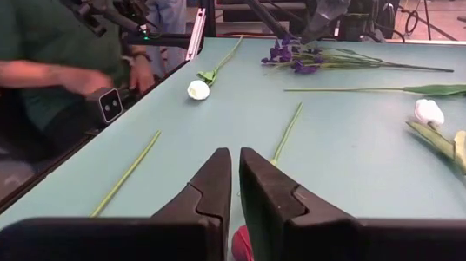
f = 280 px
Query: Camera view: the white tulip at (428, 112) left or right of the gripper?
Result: right
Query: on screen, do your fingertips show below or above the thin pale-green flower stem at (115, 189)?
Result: Above
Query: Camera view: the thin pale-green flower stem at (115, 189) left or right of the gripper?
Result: left
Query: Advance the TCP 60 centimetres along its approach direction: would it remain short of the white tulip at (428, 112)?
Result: No
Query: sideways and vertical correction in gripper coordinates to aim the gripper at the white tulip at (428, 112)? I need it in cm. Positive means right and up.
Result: [28.4, -7.4]
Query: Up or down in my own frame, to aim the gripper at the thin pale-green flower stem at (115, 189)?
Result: down
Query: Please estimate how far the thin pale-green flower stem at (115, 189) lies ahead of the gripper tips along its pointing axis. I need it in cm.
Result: 17.0
